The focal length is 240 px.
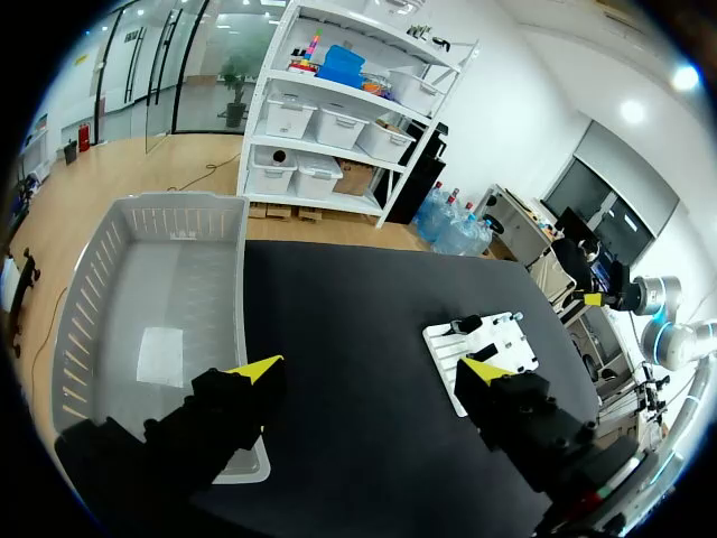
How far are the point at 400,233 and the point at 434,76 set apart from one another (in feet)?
4.782

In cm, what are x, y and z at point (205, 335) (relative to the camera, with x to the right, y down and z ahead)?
(-19.2, 7.2, 22.1)

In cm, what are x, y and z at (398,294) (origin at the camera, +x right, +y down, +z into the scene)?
(4.9, 3.5, 40.4)

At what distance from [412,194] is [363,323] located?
1794 mm

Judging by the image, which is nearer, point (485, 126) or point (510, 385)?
point (510, 385)

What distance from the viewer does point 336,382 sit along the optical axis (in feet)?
0.844

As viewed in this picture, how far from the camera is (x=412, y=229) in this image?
220.3cm

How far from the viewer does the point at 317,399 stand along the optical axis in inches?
9.19

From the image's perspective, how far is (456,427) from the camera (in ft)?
0.871

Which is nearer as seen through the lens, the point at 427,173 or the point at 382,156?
the point at 382,156

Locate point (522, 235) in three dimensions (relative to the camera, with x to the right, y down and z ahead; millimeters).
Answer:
(1928, -478, 2503)

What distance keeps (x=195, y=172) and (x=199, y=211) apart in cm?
201.0

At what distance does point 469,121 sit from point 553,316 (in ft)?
6.454

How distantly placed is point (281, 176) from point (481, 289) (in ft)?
4.461

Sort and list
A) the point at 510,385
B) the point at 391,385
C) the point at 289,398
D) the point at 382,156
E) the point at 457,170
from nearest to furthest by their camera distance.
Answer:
the point at 510,385 < the point at 289,398 < the point at 391,385 < the point at 382,156 < the point at 457,170

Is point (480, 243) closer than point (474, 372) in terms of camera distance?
No

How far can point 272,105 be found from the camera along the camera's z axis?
0.987m

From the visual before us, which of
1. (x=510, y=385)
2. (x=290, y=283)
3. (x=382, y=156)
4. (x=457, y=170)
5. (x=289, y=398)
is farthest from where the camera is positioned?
(x=457, y=170)

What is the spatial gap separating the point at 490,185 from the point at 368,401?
9.402 ft

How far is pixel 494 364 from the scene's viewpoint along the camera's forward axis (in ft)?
1.199

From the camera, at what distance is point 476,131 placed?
1.845 m

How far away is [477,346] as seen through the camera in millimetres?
382

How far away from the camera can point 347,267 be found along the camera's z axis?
15.75 inches
